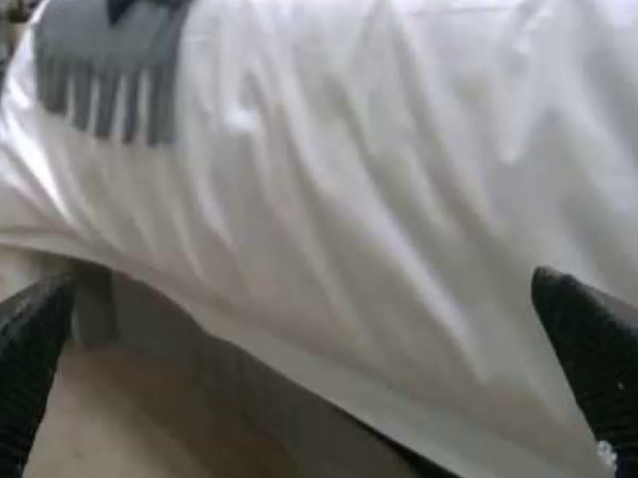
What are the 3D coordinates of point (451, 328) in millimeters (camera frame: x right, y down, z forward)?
(89, 46, 365)

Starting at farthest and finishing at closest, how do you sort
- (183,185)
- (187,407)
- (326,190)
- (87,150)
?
(187,407) > (87,150) > (183,185) > (326,190)

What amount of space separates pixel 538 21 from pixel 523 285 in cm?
11.4

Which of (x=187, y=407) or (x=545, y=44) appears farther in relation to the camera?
(x=187, y=407)

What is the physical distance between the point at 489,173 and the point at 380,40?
12.1 centimetres

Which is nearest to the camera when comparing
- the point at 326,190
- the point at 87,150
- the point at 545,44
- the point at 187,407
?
the point at 545,44

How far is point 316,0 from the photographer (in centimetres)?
46.3

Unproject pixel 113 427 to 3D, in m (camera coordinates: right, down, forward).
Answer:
(-0.366, 0.253, 0.884)

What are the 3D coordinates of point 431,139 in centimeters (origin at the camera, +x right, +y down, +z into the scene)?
(7.5, -5.0, 36.7)

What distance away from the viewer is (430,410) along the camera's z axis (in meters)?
0.42

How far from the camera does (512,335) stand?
0.33 meters

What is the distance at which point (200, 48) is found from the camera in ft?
1.90

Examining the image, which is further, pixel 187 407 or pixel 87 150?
pixel 187 407

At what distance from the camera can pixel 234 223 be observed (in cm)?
56.0

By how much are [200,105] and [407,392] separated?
0.33 m

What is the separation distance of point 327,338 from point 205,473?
0.43 metres

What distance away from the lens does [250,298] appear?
58.1cm

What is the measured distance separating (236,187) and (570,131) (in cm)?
32.9

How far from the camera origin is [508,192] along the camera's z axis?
1.076ft

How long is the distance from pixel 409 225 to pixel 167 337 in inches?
30.68

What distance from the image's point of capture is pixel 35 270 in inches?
39.14

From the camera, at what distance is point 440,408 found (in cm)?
40.5
